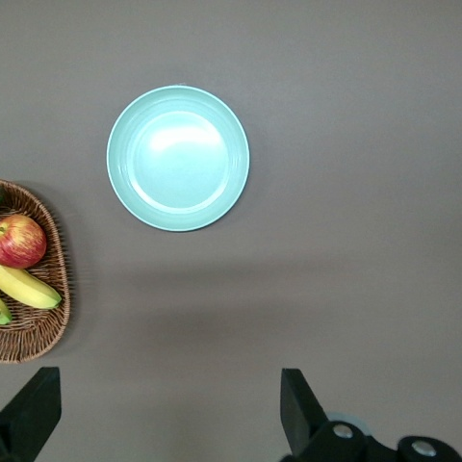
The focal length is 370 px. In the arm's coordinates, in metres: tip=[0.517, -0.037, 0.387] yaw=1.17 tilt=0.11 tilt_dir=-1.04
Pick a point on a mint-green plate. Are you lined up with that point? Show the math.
Mint-green plate: at (178, 157)
Spot straight below the gripper: (205, 231)
Gap right in the image ≈ -0.036 m
Gap up in the image ≈ 0.108 m
Image right, in the arm's axes = (cos(yaw), sin(yaw)) = (cos(1.17), sin(1.17)) = (0.390, 0.921)
Image up, in the arm's axes = (-sin(yaw), cos(yaw)) = (-0.921, 0.390)
Move = gap right · image right + gap up · image up = -0.036 · (0.390, 0.921) + 0.108 · (-0.921, 0.390) = (-0.114, 0.009) m
Goal = tip + move = (0.517, -0.037) + (-0.114, 0.009) = (0.403, -0.028) m
Distance to move = √((-0.114)² + 0.009²) = 0.114 m
Lined up (within 0.02 m)? 0.114 ≥ 0.02, so no
